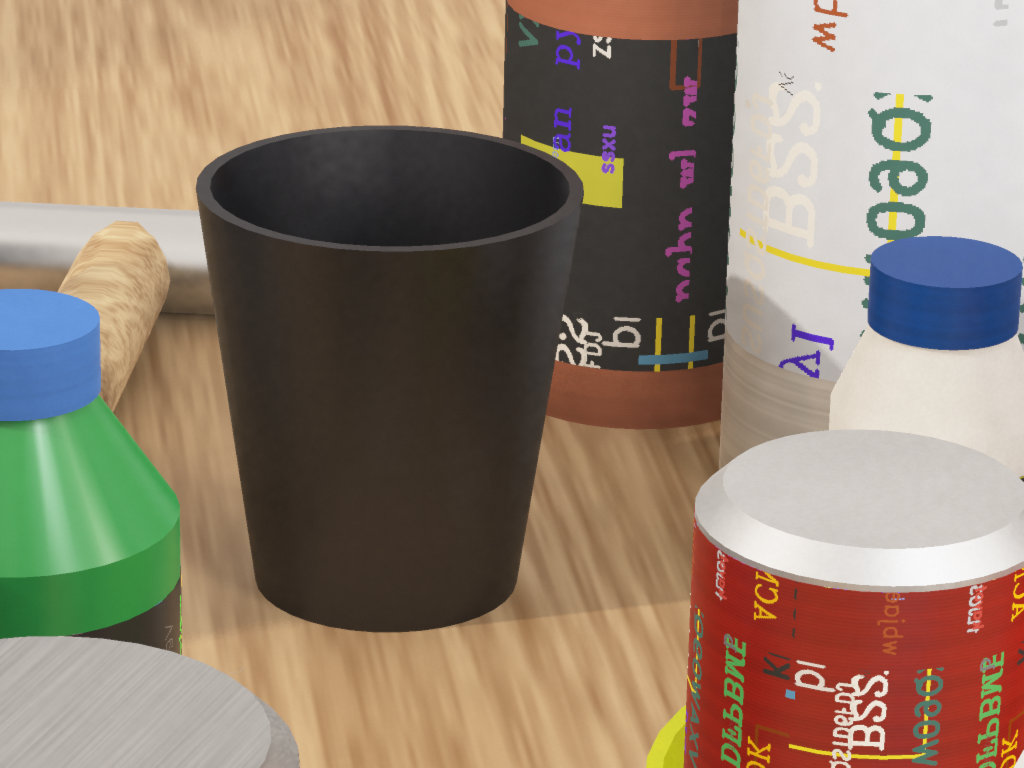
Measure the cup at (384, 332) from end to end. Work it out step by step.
Physical size ≈ 11.4 cm
Endpoints: (374, 631), (392, 126)
Size in the image = sqrt((392 - 374)^2 + (631 - 126)^2) = 505 px
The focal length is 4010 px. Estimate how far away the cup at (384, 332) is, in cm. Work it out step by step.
Distance from the camera = focal length * physical size / size in the image = 4010 * 11.4 / 505 = 90.5 cm
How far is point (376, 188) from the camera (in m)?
0.888
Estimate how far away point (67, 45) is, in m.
1.248
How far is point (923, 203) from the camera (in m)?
0.870
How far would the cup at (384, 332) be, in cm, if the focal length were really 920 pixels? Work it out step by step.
Distance from the camera = focal length * physical size / size in the image = 920 * 11.4 / 505 = 20.8 cm
